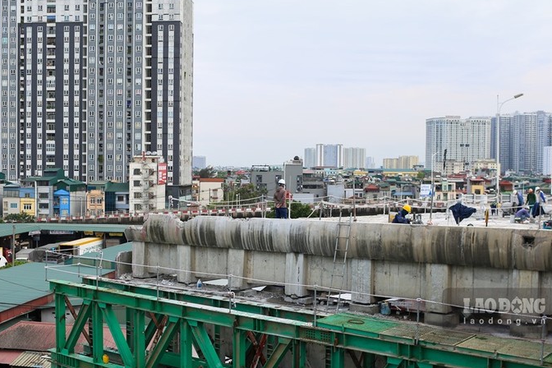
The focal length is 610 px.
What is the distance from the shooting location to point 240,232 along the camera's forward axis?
505 inches

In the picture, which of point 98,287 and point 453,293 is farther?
point 98,287

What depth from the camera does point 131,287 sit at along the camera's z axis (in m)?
13.2

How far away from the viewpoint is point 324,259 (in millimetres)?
11957

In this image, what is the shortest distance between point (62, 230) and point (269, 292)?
51.3 metres

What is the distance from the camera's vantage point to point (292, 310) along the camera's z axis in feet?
35.5

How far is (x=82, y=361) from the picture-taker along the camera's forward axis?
42.8 feet

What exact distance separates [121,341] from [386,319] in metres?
5.23

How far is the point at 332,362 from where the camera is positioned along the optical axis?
9832 millimetres

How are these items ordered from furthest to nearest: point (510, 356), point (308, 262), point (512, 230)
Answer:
point (308, 262) > point (512, 230) > point (510, 356)

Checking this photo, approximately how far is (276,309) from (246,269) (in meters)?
2.07

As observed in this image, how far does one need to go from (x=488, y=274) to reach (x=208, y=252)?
6067 millimetres

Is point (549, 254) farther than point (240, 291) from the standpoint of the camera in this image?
No

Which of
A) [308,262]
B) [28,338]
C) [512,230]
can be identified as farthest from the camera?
[28,338]

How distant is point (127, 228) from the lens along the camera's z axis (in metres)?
14.9

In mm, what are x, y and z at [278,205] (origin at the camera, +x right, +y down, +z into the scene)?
(72, 542, 15273)

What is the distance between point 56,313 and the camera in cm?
1369

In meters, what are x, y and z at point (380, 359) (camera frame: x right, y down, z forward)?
(1.81, 3.03, 10.66)

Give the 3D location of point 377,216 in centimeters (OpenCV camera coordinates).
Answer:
(361, 116, 2187)

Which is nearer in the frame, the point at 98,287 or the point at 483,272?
the point at 483,272

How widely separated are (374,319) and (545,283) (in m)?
2.80

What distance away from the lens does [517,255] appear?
9.84 m

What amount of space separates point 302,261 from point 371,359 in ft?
8.09
